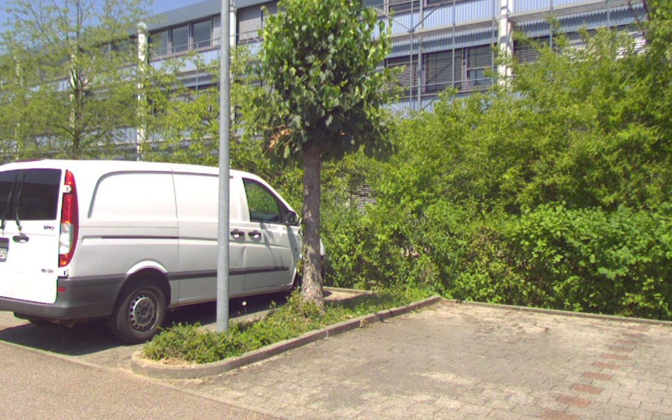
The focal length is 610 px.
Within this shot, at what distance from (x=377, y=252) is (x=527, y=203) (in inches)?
94.3

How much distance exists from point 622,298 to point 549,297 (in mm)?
899

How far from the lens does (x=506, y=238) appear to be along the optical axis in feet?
29.3

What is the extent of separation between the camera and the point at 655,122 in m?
9.81

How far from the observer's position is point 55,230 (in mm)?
5418

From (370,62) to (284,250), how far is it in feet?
8.92

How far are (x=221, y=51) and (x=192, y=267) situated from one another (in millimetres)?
2419

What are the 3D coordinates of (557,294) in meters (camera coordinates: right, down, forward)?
(2.96, 1.10, 8.57)

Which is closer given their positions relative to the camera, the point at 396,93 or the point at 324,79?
the point at 324,79

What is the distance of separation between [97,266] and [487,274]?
5.50 m

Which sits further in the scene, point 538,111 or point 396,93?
point 538,111

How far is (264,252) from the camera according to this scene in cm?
786

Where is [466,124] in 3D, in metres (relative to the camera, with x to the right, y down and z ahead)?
(2.19, -1.42, 10.54)

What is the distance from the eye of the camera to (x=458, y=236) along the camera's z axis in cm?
941

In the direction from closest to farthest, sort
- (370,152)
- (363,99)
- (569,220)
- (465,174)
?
(363,99), (370,152), (569,220), (465,174)

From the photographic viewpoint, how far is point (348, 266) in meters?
9.85

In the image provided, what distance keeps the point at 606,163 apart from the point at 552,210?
93cm

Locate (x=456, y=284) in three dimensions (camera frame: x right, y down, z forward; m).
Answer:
(1.73, 1.05, 9.07)

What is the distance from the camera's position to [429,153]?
36.5ft

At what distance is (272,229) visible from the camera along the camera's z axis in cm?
805

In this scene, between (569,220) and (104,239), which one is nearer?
(104,239)

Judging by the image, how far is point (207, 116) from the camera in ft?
45.5

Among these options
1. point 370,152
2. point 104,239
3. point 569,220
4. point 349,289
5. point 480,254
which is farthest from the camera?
point 349,289
